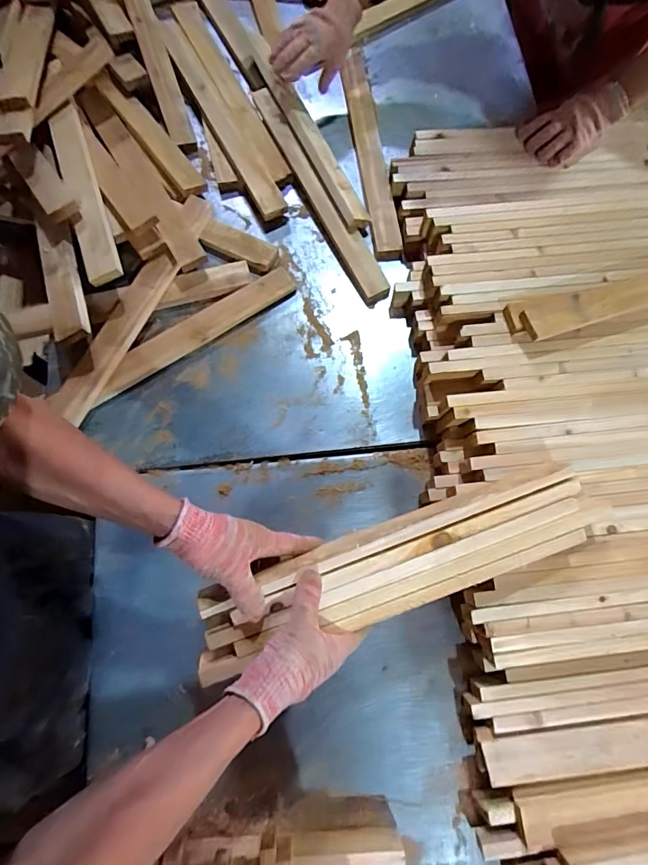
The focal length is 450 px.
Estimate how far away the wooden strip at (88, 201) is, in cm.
74.8
